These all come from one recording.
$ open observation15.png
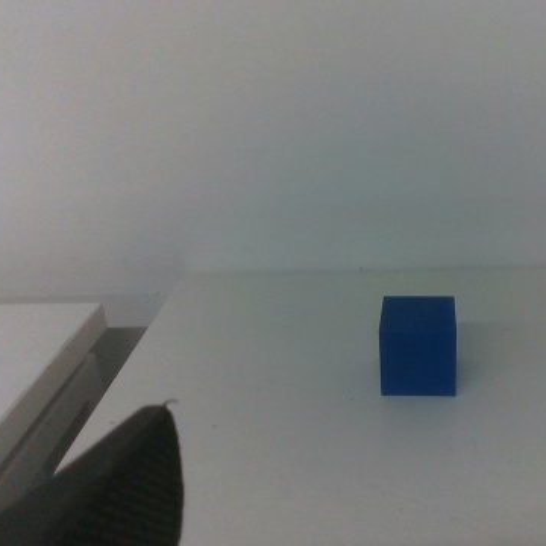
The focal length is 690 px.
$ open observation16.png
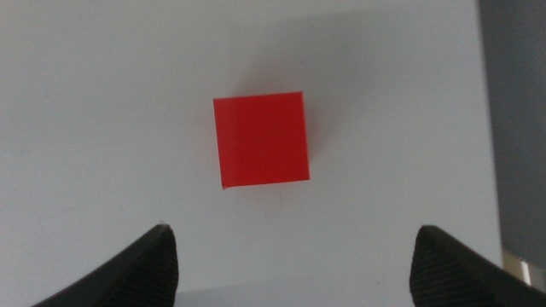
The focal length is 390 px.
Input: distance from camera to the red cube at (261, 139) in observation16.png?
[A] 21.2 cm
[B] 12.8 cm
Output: A
